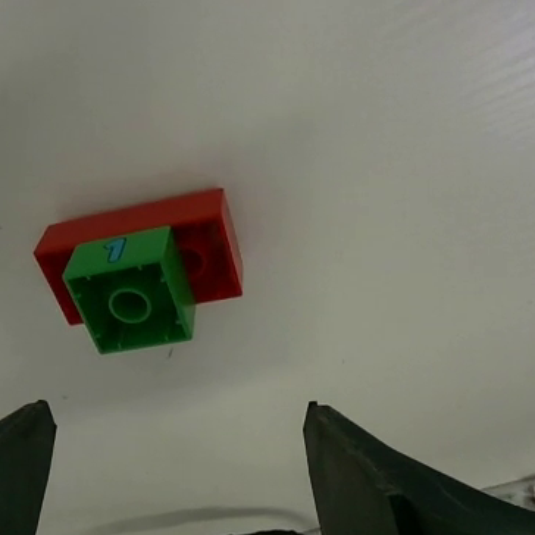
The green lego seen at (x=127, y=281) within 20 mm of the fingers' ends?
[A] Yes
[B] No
B
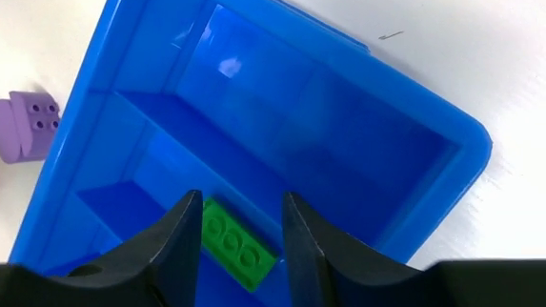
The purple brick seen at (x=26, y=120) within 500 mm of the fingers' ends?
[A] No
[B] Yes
B
